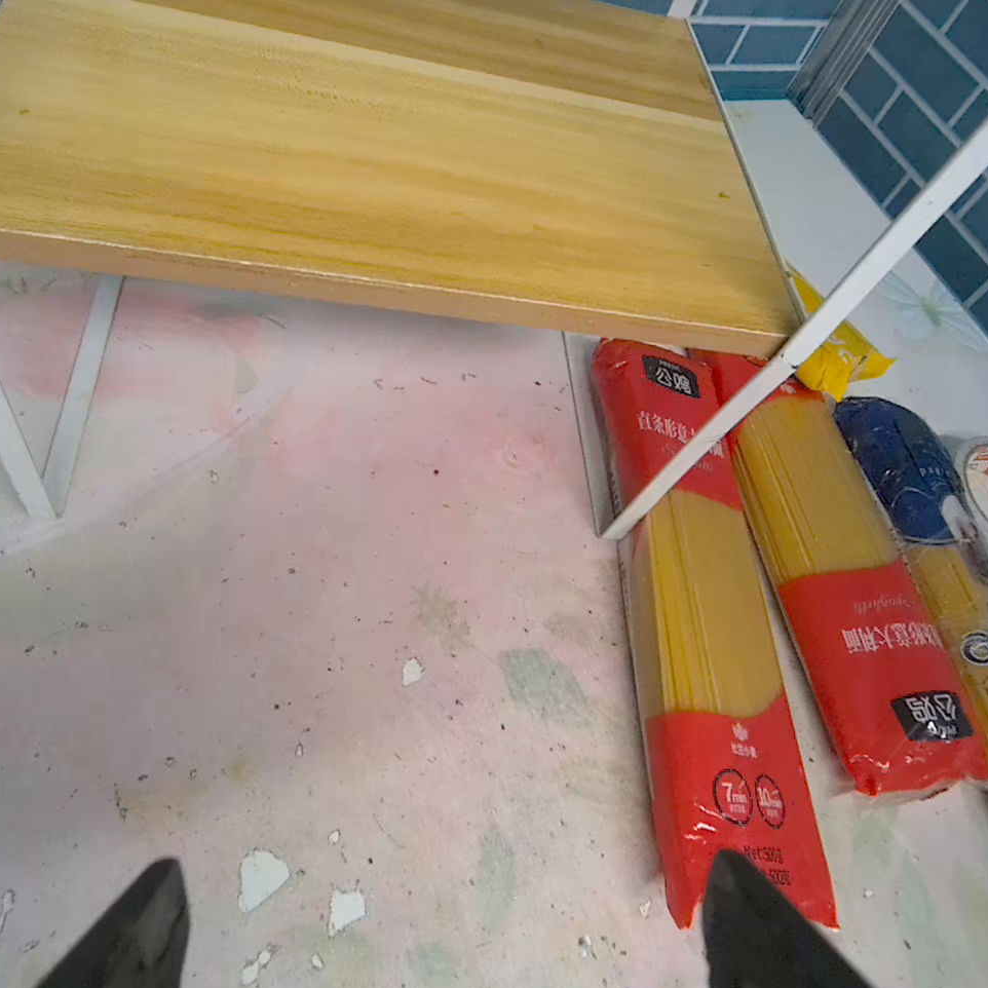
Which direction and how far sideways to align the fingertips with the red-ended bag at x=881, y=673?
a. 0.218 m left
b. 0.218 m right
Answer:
b.
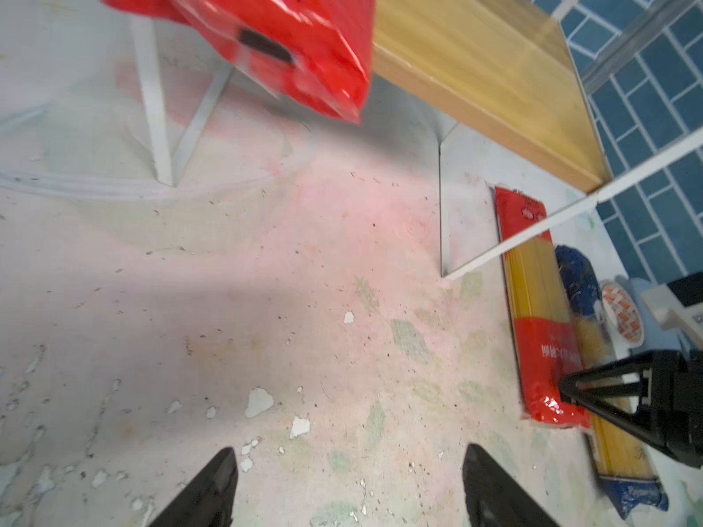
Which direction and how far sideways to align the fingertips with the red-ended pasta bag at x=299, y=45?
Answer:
0.016 m left
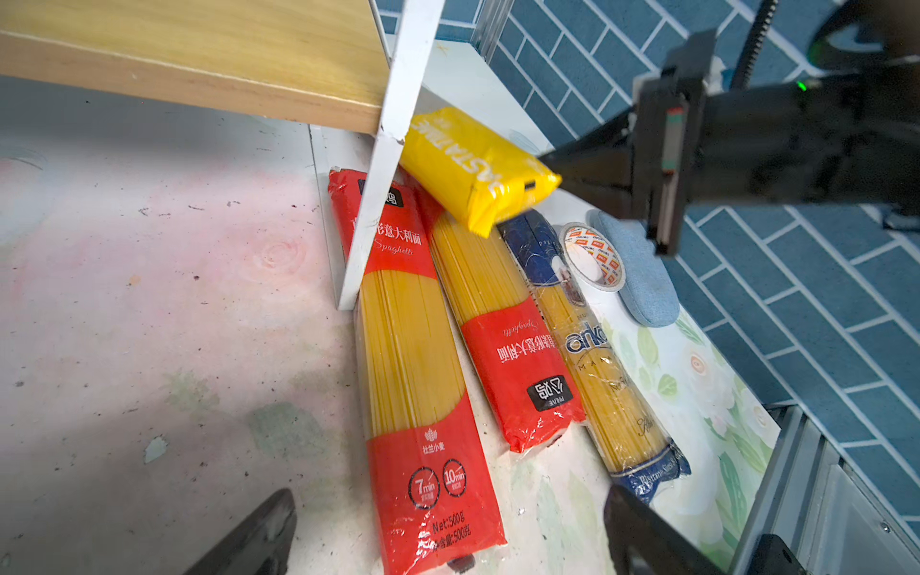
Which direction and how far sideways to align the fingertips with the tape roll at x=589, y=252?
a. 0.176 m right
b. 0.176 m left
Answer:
a.
